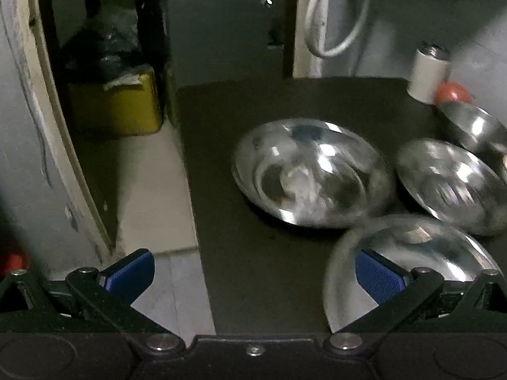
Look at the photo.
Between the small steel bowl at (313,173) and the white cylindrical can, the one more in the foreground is the small steel bowl.
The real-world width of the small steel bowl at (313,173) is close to 16.5 centimeters.
